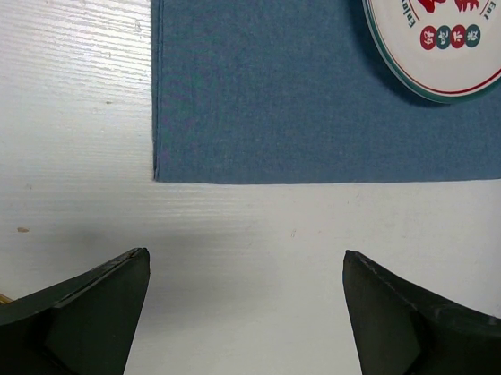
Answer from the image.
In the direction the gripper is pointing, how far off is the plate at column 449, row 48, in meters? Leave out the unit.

0.222

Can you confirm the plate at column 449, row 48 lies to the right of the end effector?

Yes

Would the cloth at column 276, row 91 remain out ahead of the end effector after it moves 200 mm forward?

No

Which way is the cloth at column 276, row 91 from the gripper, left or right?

right

